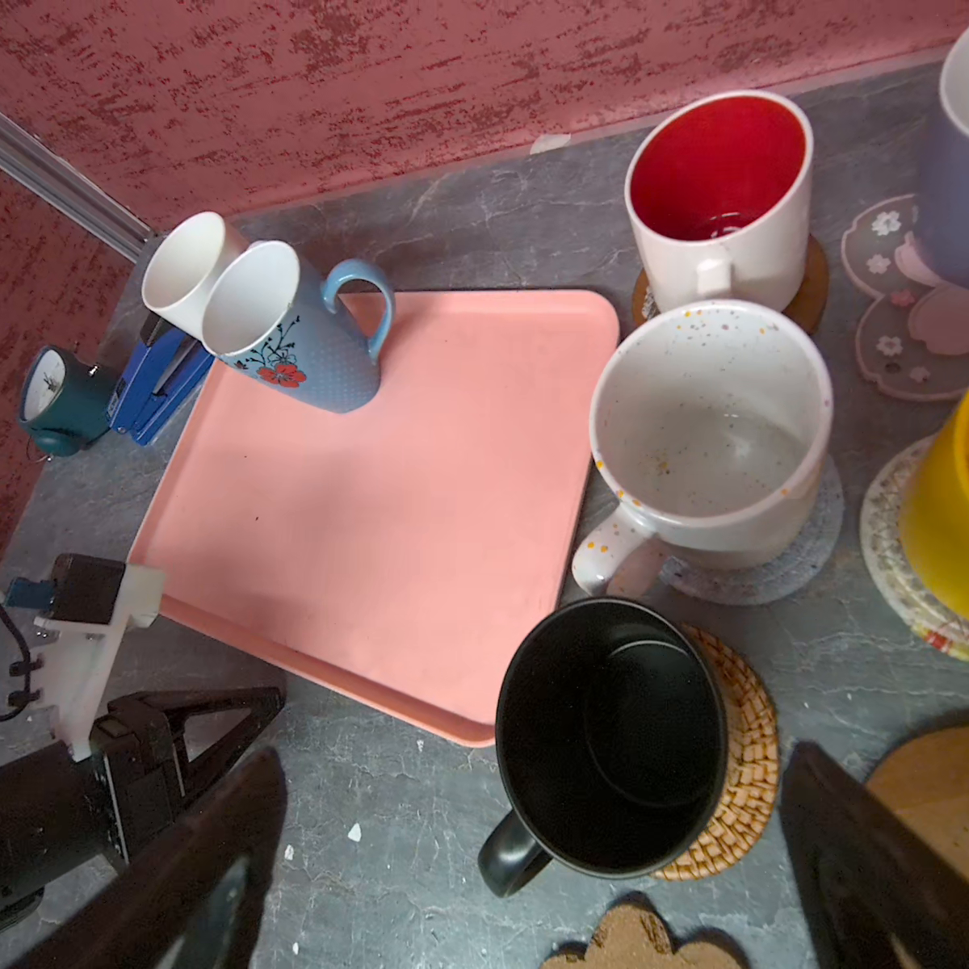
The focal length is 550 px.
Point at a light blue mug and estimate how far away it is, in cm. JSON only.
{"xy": [278, 328], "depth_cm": 33.1}
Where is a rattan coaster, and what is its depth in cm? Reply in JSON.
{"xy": [747, 802], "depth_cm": 24.1}
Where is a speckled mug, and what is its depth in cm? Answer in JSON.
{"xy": [709, 415], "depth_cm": 29.1}
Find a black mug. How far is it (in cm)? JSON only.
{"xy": [612, 718], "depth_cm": 26.7}
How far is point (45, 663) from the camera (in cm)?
27.4
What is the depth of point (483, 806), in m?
0.29
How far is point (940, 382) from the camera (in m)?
0.27
